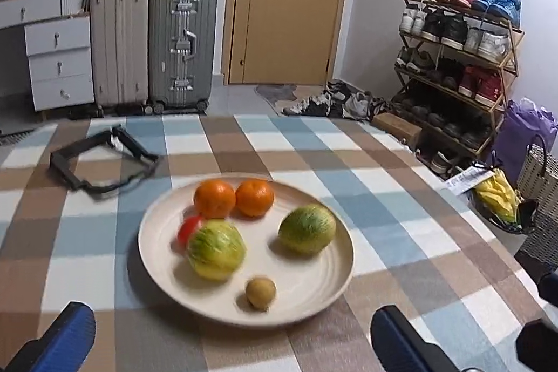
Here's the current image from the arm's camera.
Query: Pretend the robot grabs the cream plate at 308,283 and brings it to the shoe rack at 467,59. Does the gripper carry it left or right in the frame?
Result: right
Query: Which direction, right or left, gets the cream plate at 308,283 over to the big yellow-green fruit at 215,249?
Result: left
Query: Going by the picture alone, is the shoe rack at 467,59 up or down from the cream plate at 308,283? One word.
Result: up
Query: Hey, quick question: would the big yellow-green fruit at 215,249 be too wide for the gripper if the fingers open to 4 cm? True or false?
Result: true
